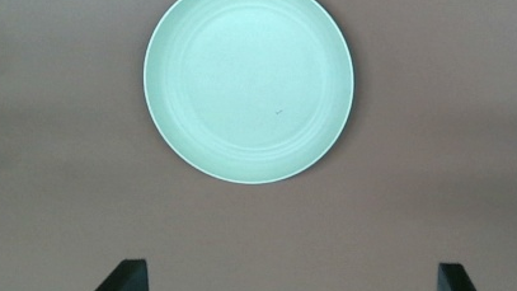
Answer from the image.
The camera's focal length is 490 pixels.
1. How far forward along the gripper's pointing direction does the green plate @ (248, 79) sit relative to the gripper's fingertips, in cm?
38.8 centimetres.
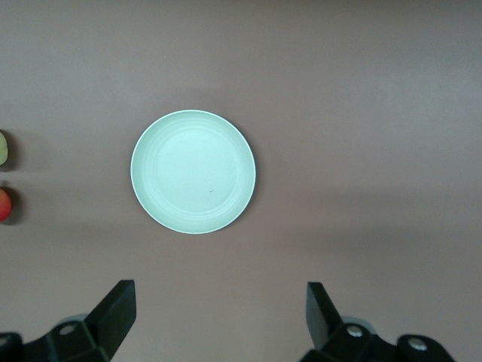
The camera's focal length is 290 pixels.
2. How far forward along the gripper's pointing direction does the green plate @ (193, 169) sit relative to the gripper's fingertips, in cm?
38.6 centimetres.
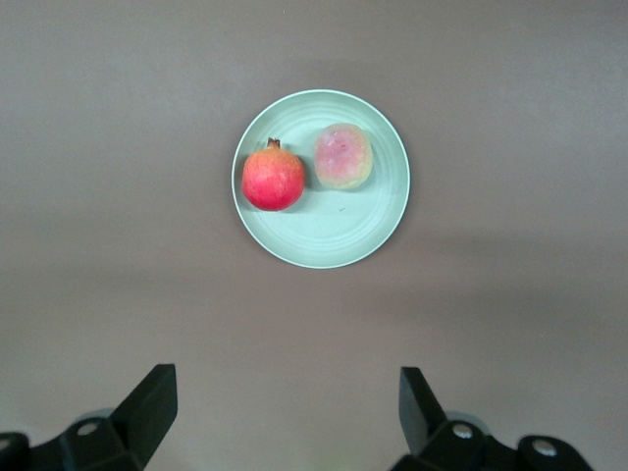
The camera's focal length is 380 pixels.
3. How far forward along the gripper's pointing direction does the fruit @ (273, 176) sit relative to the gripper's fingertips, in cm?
27.7 centimetres.
